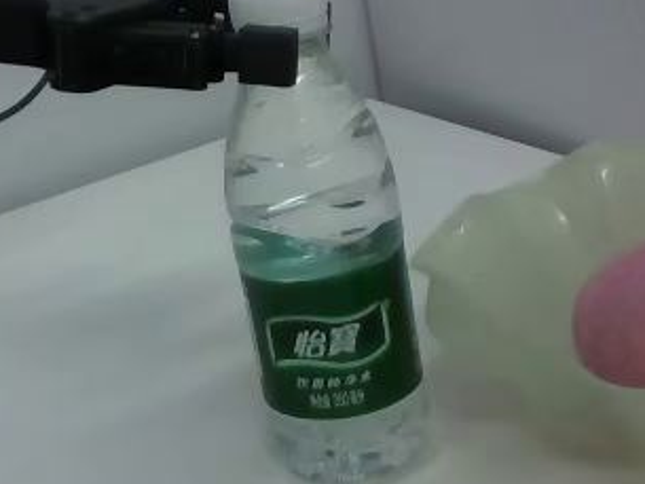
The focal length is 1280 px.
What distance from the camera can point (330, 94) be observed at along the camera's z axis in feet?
1.389

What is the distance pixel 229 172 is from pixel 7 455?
184mm

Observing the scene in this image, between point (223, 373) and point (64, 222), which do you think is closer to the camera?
point (223, 373)

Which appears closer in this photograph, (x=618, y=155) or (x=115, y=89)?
(x=618, y=155)

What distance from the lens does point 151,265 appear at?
709mm

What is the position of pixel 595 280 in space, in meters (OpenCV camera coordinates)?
(0.098, 0.014, 0.475)

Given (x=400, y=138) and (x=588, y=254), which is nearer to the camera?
(x=588, y=254)

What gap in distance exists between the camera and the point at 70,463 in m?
0.518

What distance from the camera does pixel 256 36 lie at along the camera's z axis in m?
0.406

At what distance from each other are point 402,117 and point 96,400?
1.231ft

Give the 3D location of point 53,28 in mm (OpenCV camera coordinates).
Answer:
(-86, -69, 408)

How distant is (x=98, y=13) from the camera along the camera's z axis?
1.337 ft

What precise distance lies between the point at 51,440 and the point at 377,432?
161mm

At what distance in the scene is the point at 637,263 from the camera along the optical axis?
459 millimetres

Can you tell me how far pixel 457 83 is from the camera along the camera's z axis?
2.809ft

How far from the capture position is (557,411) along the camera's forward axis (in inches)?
18.45

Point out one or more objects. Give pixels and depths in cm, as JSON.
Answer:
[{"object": "pale green plate", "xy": [521, 313], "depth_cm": 53.3}, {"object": "bottle", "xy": [330, 294], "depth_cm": 42.8}]

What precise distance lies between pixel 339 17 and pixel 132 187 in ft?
0.690
